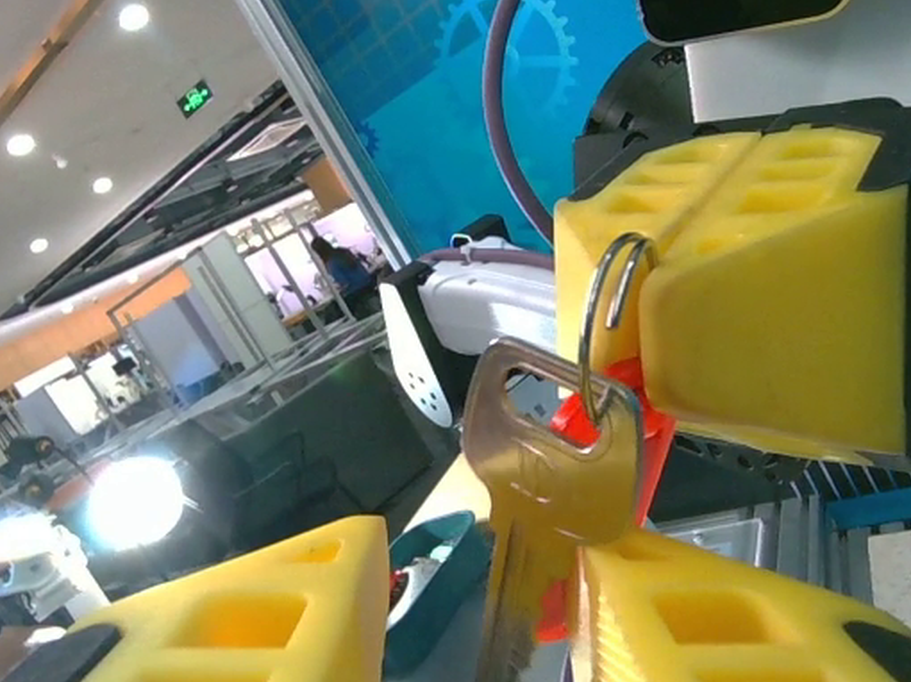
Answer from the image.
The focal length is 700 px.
From the fingertips, the distance to the key at <561, 497> comes to 17 mm.
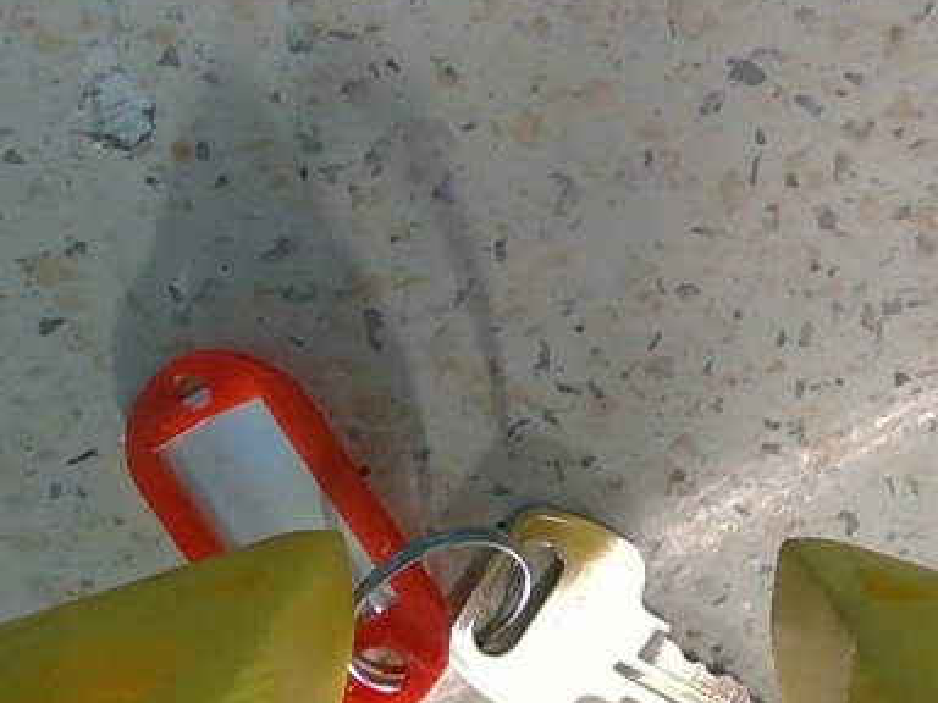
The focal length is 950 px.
From the fingertips, the distance to the key at <587, 640> comes to 30 mm.
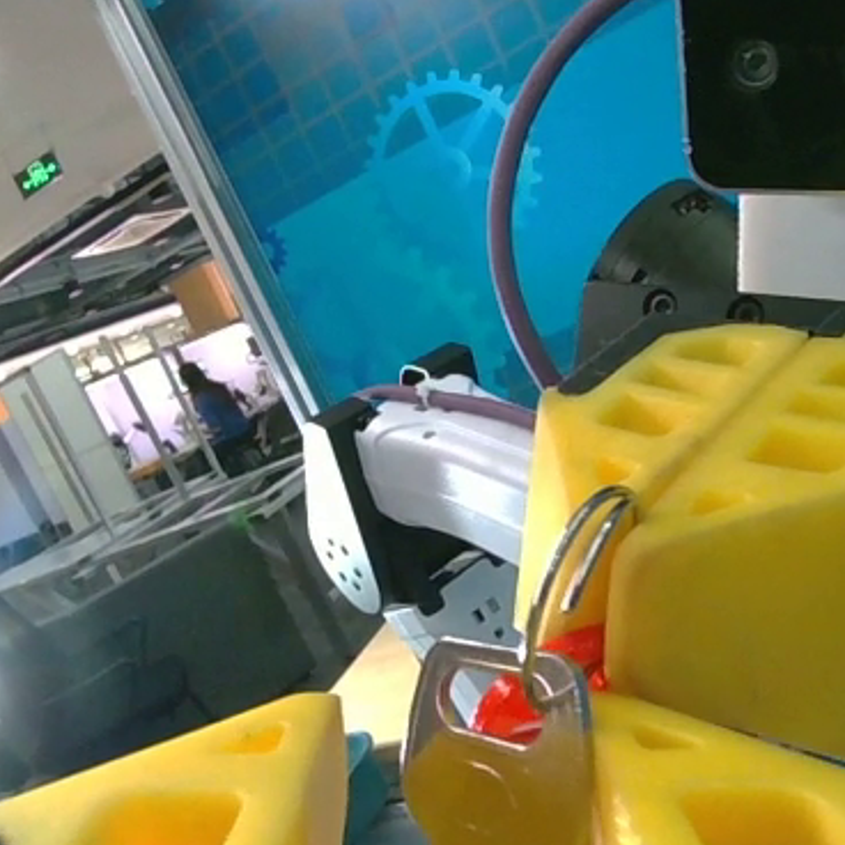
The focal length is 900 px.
From the fingertips, the distance to the key at <499, 807> comes to 10 mm.
